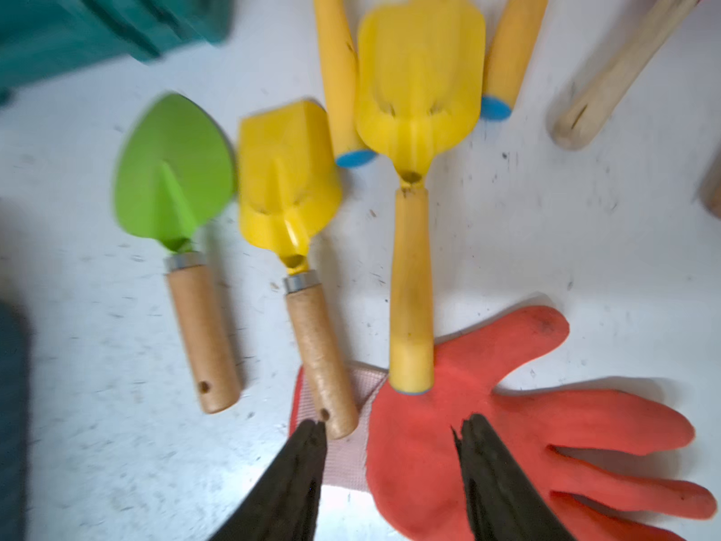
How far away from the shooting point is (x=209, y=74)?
8.68 inches

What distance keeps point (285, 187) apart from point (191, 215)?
0.06m

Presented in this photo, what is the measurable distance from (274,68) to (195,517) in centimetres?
28.0

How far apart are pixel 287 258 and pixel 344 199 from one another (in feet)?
0.17

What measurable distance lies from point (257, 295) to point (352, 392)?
0.09 m

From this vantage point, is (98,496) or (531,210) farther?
(98,496)

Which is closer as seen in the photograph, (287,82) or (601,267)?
(601,267)

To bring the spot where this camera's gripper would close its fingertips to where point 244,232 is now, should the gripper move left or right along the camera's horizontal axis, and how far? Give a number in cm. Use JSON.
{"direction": "left", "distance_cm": 7.7}

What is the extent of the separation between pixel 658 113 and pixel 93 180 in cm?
37.8

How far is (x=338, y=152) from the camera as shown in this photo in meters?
0.18

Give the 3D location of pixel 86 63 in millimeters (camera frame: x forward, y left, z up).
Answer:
(210, 177, 125)

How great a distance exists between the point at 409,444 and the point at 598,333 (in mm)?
128

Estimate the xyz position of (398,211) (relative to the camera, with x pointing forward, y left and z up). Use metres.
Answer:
(0.160, -0.021, 0.029)

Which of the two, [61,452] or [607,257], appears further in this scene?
[61,452]

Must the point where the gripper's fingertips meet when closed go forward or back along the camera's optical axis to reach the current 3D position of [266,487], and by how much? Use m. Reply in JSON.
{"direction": "back", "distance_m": 0.027}

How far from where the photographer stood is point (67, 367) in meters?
0.23

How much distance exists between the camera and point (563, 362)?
0.17 m

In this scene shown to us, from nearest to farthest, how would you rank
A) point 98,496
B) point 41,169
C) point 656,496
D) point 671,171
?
point 656,496, point 671,171, point 98,496, point 41,169

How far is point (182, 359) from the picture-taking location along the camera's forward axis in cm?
21.2

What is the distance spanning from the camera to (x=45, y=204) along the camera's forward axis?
9.24 inches

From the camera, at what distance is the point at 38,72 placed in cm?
21.1

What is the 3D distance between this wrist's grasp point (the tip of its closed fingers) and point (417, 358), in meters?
0.07

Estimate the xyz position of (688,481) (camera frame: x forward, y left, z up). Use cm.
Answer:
(14.8, -17.5, -10.5)

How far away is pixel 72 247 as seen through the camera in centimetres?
23.0

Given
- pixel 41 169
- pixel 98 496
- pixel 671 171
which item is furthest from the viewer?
pixel 41 169

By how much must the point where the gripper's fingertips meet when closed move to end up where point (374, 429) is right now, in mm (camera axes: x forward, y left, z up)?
(84, 0, -38)

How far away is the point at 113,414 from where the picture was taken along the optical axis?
218 millimetres
